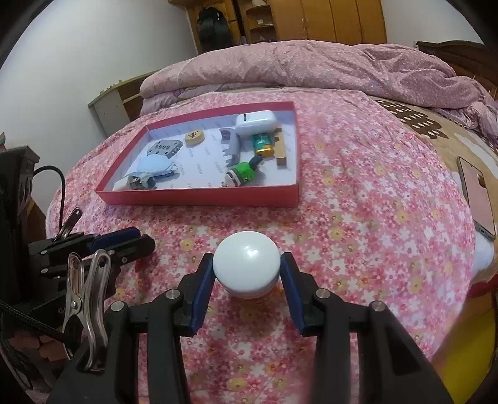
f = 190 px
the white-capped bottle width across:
40 mm
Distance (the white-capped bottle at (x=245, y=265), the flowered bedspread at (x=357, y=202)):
126 mm
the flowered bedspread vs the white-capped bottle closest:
The white-capped bottle
